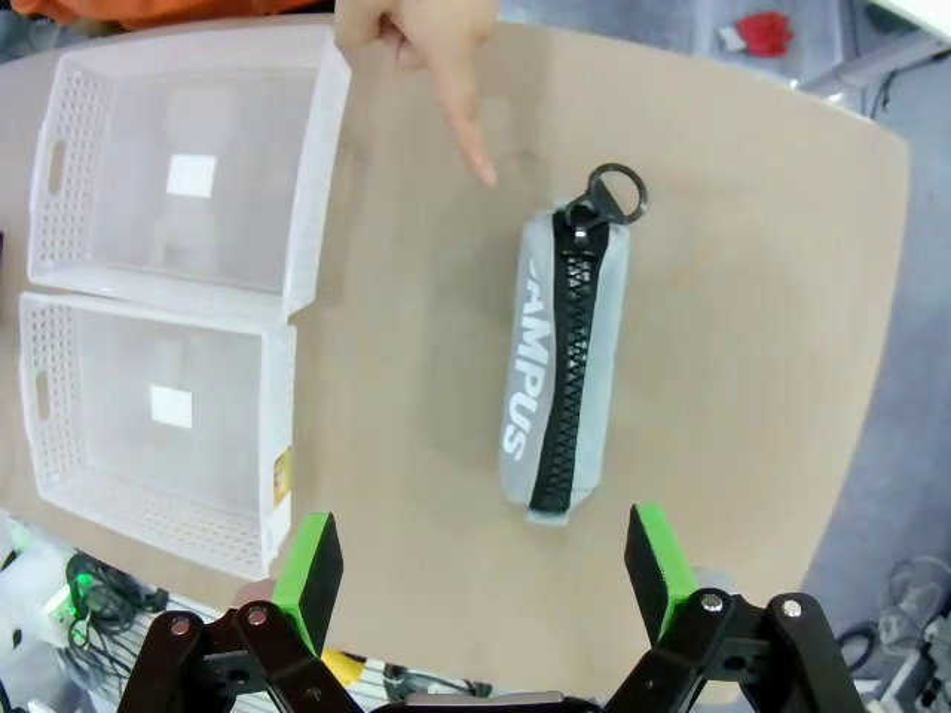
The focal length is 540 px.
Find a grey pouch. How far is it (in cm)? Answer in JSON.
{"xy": [575, 245], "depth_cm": 31.2}
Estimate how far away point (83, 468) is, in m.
0.472
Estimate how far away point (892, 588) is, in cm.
134.8
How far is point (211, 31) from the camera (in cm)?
30.8
